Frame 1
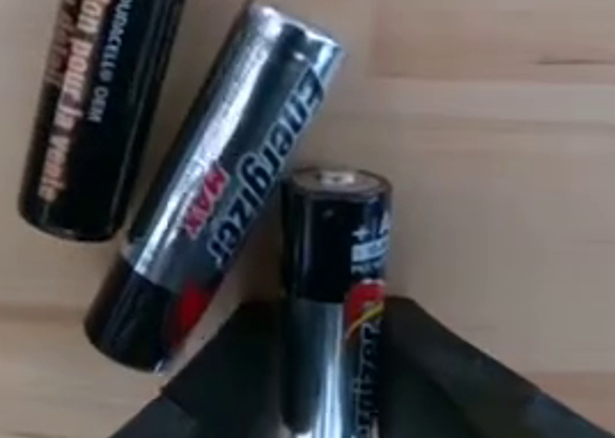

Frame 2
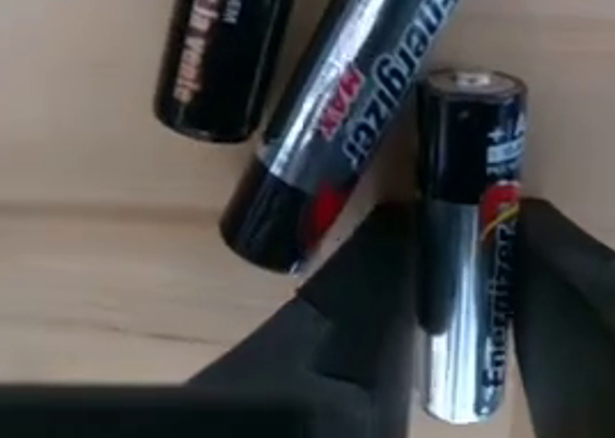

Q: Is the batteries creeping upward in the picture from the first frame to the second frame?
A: yes
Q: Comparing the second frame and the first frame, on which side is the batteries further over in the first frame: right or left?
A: left
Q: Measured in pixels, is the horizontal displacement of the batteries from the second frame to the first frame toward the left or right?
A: left
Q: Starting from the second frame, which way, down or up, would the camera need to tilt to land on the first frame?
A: up
